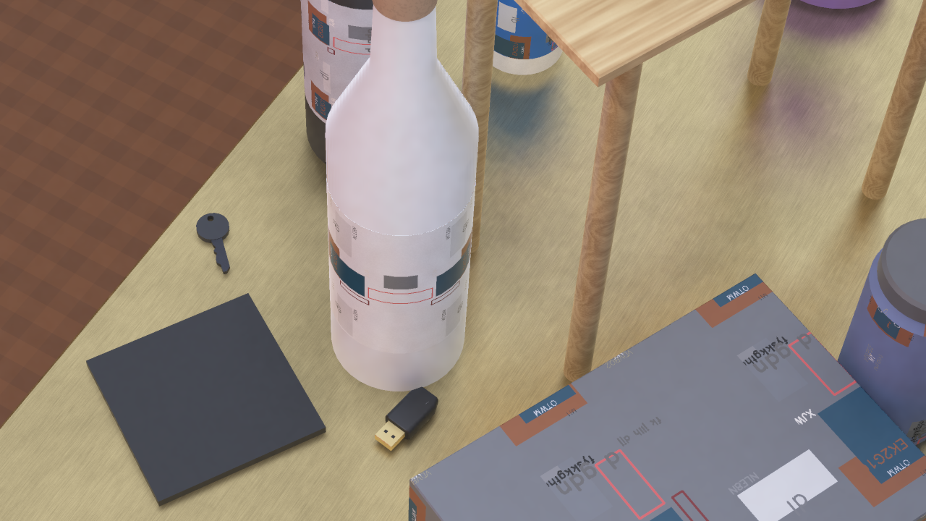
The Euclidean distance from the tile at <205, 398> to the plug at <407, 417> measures 11.3 cm.
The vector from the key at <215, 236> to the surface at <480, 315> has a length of 16.2 cm.
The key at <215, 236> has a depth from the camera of 118.6 cm.
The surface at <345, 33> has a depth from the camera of 111.4 cm.
